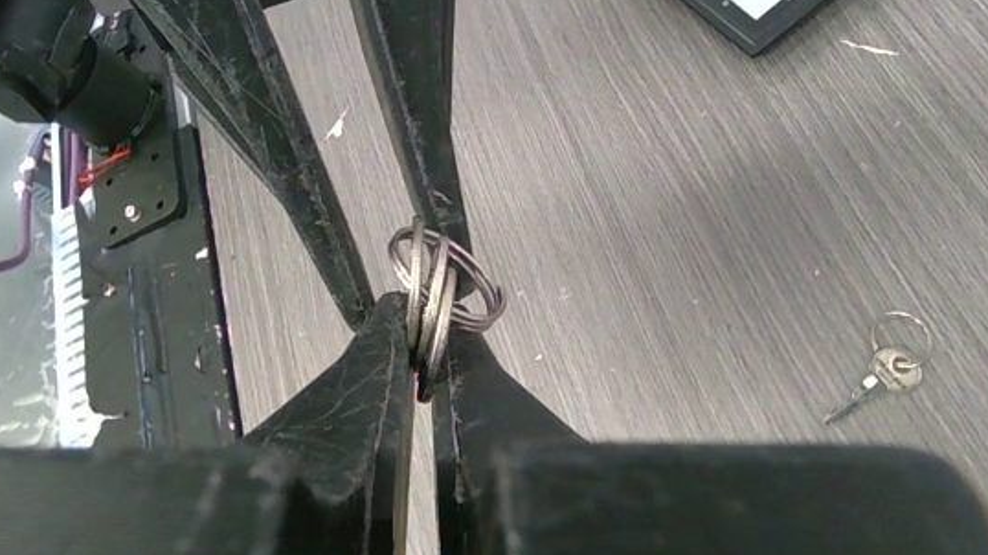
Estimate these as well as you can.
The left-right offset of the key at (891, 372) with respect to the end effector is 18.7 centimetres right.
In the pointing direction, the distance still to close between the jaws and the key at (891, 372) is 7.7 centimetres.
